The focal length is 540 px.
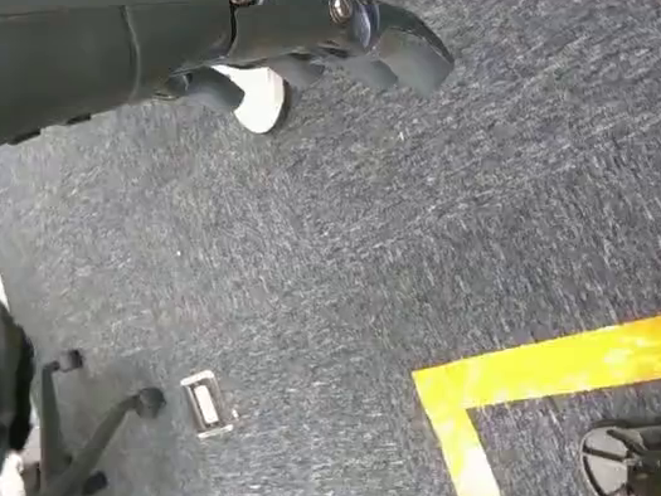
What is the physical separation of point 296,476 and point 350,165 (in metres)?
0.322

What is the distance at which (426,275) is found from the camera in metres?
0.451

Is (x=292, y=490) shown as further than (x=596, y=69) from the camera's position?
Yes

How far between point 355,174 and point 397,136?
50 millimetres

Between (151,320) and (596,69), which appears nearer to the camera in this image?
(596,69)

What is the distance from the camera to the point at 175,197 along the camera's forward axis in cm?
58.5

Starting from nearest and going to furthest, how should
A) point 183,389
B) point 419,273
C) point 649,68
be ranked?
point 649,68 < point 419,273 < point 183,389

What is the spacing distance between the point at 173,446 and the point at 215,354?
6.05 inches

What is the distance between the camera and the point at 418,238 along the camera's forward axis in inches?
17.71

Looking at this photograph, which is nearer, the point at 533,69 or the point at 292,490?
the point at 533,69

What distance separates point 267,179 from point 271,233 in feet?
0.172

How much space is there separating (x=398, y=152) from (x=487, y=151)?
0.073 m

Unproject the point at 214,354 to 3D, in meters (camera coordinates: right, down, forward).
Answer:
(-0.128, 0.117, 0.595)

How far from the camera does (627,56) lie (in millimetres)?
355

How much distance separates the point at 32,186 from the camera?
2.378 ft

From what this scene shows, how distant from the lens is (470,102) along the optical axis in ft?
1.349

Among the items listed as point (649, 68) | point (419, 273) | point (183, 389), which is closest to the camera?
point (649, 68)

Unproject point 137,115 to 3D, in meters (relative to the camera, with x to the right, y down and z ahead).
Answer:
(-0.216, -0.149, 0.596)

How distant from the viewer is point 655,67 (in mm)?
349

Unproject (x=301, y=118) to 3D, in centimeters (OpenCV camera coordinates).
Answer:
(-2.7, -11.7, 48.9)

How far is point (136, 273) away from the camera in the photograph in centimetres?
64.0

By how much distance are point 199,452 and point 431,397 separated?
31.3 cm

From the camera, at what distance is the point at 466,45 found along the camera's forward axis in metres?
0.405
